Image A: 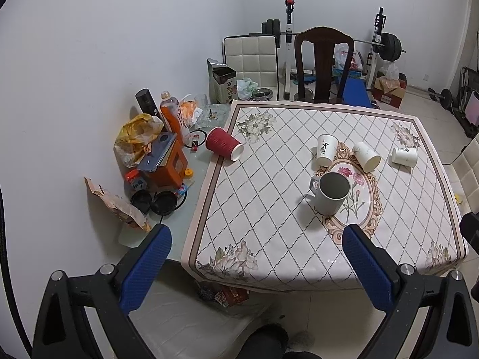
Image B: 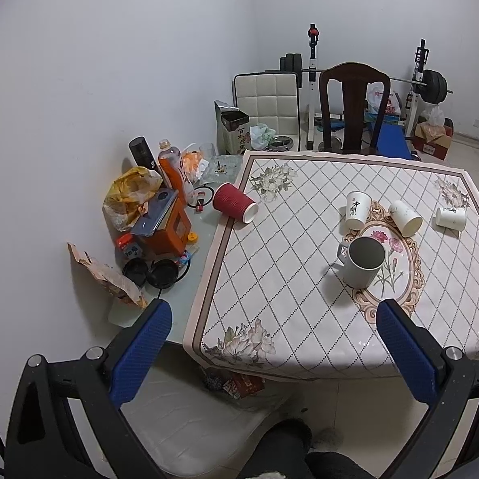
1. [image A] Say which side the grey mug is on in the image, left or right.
right
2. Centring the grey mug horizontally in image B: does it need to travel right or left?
left
